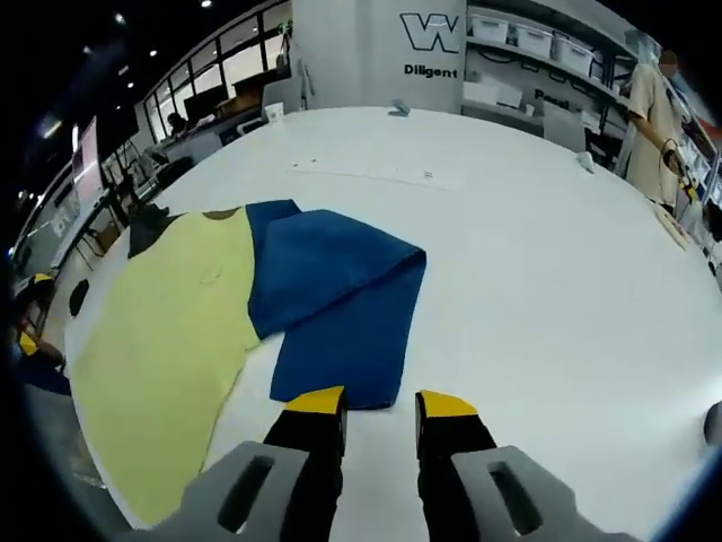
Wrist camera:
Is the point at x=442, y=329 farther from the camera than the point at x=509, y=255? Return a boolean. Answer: False
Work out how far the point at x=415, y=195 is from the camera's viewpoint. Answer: I'd say 11.5 inches.
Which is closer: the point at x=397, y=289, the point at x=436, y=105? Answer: The point at x=397, y=289, by the look of it.
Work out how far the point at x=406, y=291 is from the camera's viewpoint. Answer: It's 7.6 inches away.
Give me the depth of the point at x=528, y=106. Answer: It's about 46.1 inches away.
